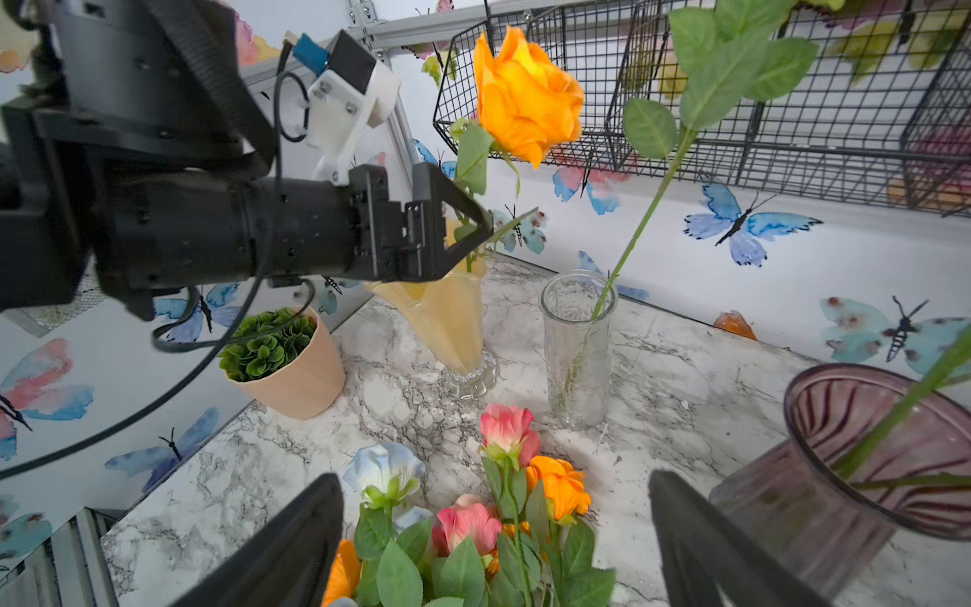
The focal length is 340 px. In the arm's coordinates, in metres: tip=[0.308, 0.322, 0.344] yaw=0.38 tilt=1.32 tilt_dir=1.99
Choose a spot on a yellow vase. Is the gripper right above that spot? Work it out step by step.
Yellow vase: at (446, 314)
Where the gripper would land: below the picture
Gap right in the picture: about -0.072 m
Gap up in the picture: about 0.227 m
Picture right, in the arm's axes = (cos(yaw), sin(yaw)) = (cos(0.38), sin(0.38)) = (0.929, 0.371)
Picture up, in the arm's axes = (-sin(yaw), cos(yaw)) = (-0.371, 0.929)
Move = gap right * picture right + gap up * picture up = -0.072 * (0.929, 0.371) + 0.227 * (-0.371, 0.929) = (-0.151, 0.184) m
Goal = tip + move = (0.308, 0.322) + (-0.151, 0.184) = (0.157, 0.506) m
Length of the move = sqrt((-0.151)^2 + 0.184^2) = 0.238 m
Lined up (within 0.02 m)? 0.238 >= 0.02, so no
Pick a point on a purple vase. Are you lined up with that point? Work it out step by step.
Purple vase: at (872, 465)
Where the gripper would land: below the picture
Gap right in the picture: about 0.229 m
Gap up in the picture: about 0.067 m
Picture right, in the arm's axes = (cos(yaw), sin(yaw)) = (cos(0.38), sin(0.38)) = (0.929, 0.371)
Picture up, in the arm's axes = (-sin(yaw), cos(yaw)) = (-0.371, 0.929)
Move = gap right * picture right + gap up * picture up = 0.229 * (0.929, 0.371) + 0.067 * (-0.371, 0.929) = (0.188, 0.147) m
Goal = tip + move = (0.308, 0.322) + (0.188, 0.147) = (0.496, 0.469) m
Length of the move = sqrt(0.188^2 + 0.147^2) = 0.239 m
Lined up (within 0.02 m)? 0.239 >= 0.02, so no
